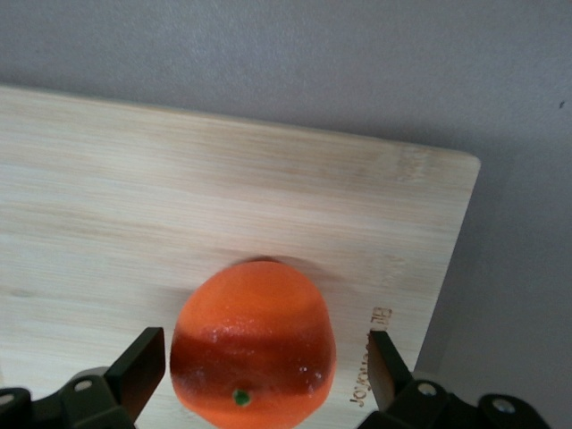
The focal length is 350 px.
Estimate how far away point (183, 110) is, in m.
0.162
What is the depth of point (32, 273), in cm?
18.5
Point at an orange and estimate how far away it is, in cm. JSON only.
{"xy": [255, 345], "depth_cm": 13.2}
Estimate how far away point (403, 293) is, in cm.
18.3
